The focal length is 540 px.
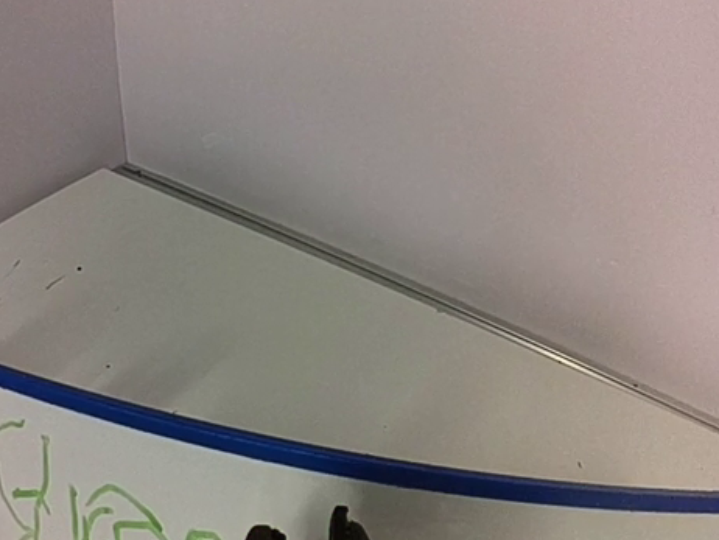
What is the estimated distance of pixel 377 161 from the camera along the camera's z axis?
0.501 m

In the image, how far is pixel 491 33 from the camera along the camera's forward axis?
1.275 ft

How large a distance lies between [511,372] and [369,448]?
0.151 m

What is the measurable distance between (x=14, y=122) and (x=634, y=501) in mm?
642

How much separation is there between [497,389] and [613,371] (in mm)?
140

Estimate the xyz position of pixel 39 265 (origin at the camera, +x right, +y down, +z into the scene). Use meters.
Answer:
(-0.325, -0.006, 0.479)

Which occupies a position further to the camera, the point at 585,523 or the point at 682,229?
the point at 682,229

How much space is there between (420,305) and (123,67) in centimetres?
46.9

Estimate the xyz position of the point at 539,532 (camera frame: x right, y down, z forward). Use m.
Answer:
(0.052, 0.073, 0.133)

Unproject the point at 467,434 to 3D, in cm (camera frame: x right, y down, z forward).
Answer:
(8.4, 12.5, 39.3)

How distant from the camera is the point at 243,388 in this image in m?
0.400

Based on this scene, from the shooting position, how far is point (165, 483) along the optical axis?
5.36 inches

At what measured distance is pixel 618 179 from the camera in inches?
15.59

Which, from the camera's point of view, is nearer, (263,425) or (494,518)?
(494,518)

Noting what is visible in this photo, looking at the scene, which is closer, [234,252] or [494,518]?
[494,518]

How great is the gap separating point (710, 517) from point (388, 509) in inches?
4.03

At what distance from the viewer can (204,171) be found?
624mm

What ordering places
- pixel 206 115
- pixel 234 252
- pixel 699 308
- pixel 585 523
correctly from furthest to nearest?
pixel 206 115, pixel 234 252, pixel 699 308, pixel 585 523

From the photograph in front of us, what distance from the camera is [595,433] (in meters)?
0.404

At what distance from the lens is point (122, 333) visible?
0.425 metres

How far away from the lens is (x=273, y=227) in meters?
0.593

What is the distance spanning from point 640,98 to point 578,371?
0.243 metres

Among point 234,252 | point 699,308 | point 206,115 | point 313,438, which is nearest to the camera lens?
point 313,438
